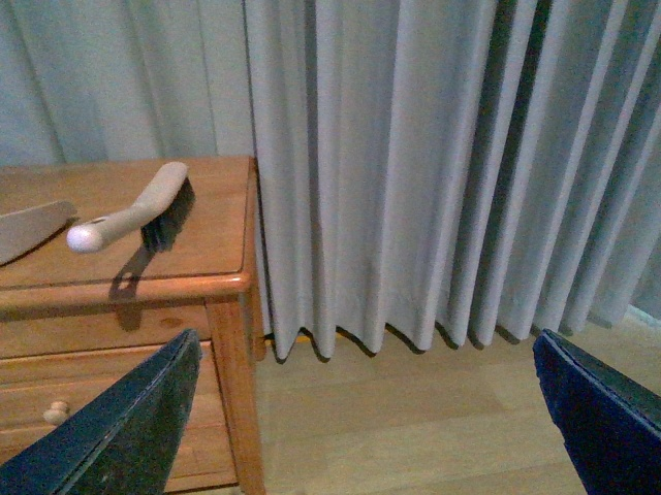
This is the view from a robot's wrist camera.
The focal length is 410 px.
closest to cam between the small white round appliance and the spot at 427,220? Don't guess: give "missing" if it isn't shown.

missing

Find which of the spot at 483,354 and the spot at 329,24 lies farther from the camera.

spot at 483,354

